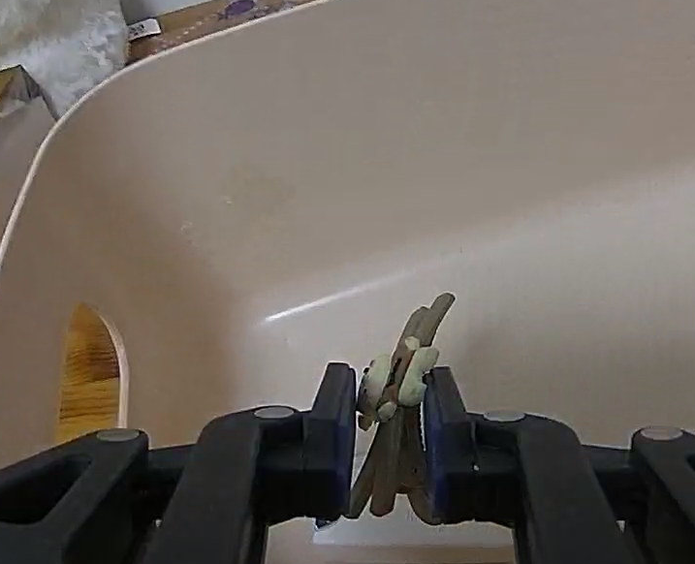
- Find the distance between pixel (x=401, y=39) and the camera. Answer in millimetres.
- Looks like 219 millimetres.
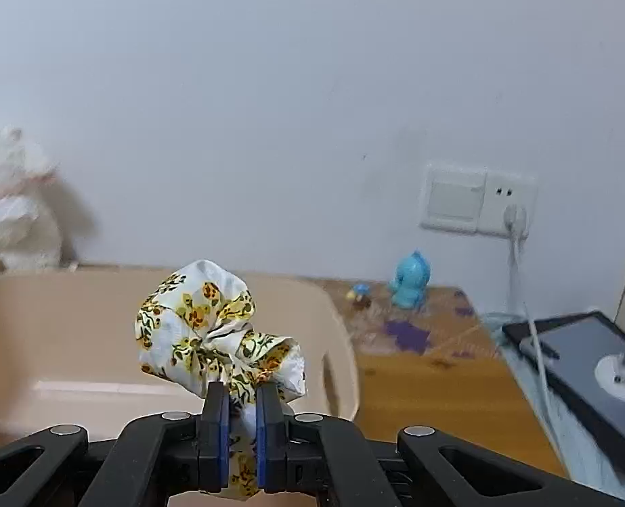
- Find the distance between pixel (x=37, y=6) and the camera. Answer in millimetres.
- Looks like 560 millimetres.
